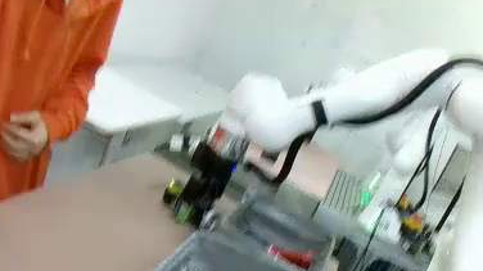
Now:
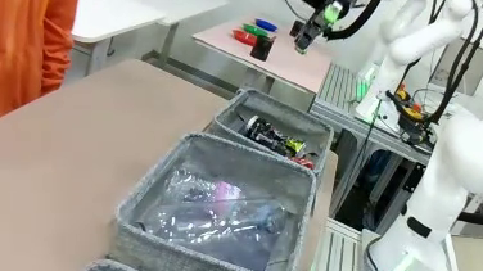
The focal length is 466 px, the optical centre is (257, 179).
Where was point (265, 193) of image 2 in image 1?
out of view
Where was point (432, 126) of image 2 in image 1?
[432, 236]
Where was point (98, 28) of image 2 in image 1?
[116, 120]
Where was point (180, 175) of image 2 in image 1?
out of view
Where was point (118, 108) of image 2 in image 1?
[131, 202]
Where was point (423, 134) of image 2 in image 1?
[423, 244]
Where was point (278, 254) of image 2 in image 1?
out of view
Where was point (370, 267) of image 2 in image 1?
out of view
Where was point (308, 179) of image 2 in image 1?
out of view
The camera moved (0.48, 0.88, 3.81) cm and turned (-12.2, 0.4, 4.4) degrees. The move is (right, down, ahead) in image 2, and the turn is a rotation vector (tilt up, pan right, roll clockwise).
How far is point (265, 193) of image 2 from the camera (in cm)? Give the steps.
Same point in image 1: out of view, so can't triangulate
Estimated depth ≈ 77.5 cm
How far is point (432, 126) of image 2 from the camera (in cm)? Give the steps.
Same point in image 1: (432, 236)
Lens distortion: too large to triangulate
Estimated depth ≈ 209.5 cm
